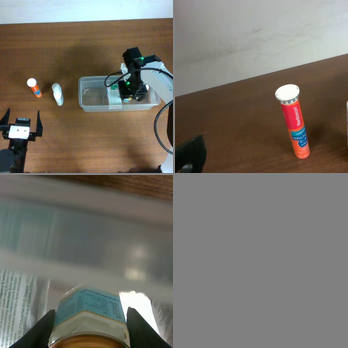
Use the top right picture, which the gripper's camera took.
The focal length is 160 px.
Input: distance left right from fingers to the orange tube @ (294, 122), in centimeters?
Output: right 1.8cm
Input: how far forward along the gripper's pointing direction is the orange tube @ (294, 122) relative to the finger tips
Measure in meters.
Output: roughly 0.114m
